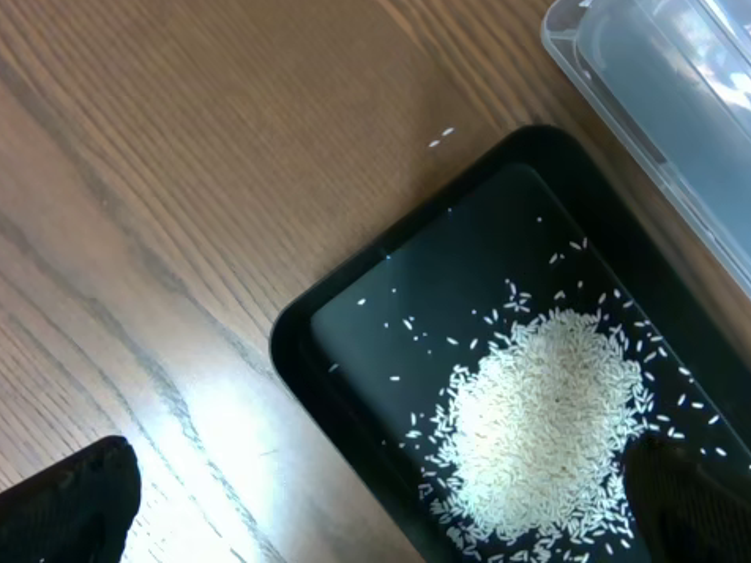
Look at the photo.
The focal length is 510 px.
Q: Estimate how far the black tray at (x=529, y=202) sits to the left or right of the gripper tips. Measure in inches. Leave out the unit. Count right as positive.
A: 3.4
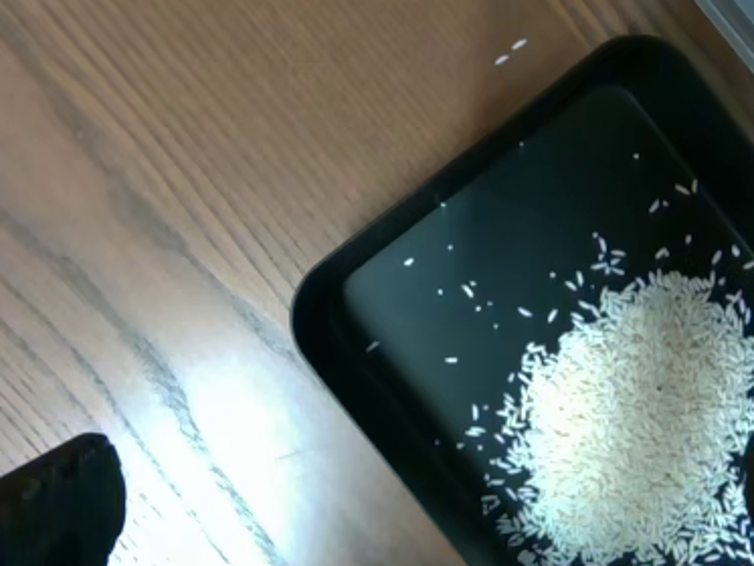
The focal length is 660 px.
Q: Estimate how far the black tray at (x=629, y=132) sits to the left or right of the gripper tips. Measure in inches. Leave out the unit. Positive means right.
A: 3.5
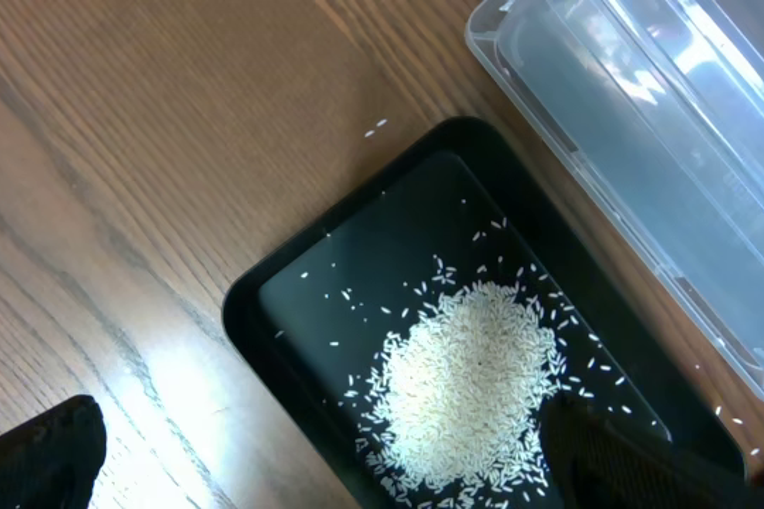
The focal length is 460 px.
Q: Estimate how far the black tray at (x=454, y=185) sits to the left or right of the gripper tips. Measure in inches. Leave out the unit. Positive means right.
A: 3.4
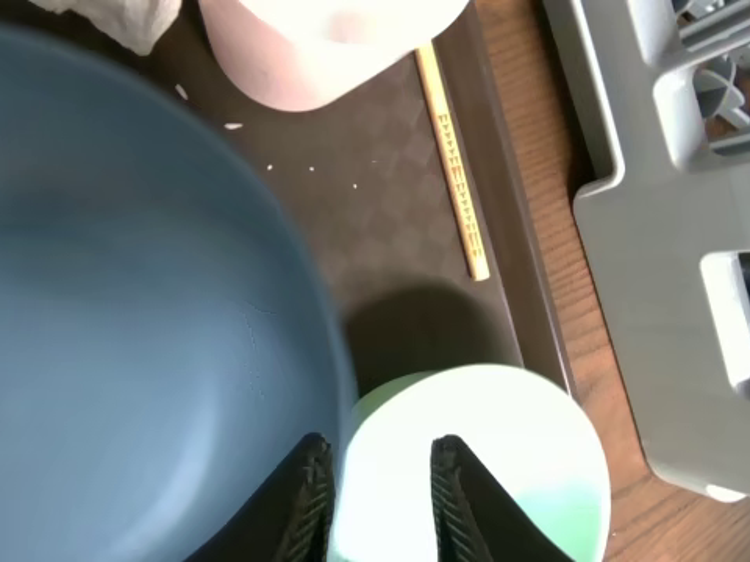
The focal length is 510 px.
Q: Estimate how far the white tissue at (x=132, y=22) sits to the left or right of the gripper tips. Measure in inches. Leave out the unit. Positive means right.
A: -3.2
